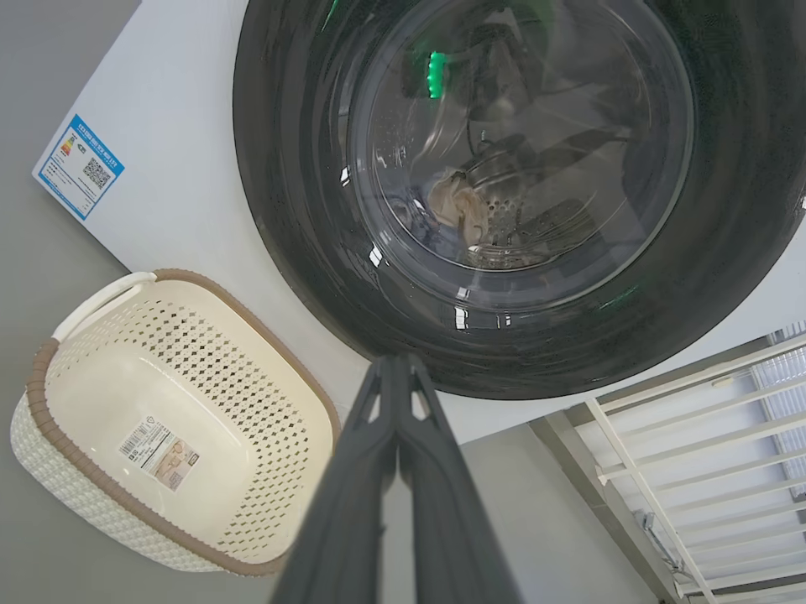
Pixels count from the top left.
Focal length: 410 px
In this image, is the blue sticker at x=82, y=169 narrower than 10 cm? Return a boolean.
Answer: true
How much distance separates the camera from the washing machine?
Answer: Depth: 40.3 cm.
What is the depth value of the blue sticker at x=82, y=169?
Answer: 43.2 cm.
